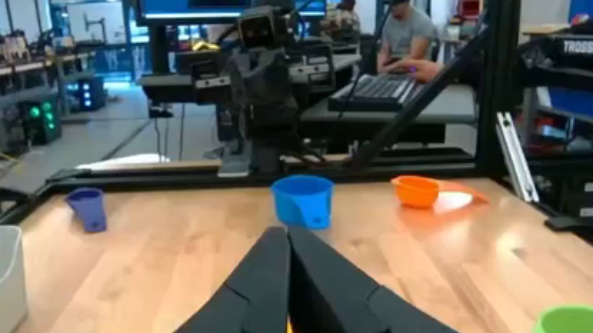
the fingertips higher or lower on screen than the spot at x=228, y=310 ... higher
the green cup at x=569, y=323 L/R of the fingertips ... right
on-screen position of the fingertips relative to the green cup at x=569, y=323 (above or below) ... above
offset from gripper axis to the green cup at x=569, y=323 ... right: 23.0 centimeters / down: 16.8 centimeters
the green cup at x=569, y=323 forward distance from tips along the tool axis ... 18.9 centimeters
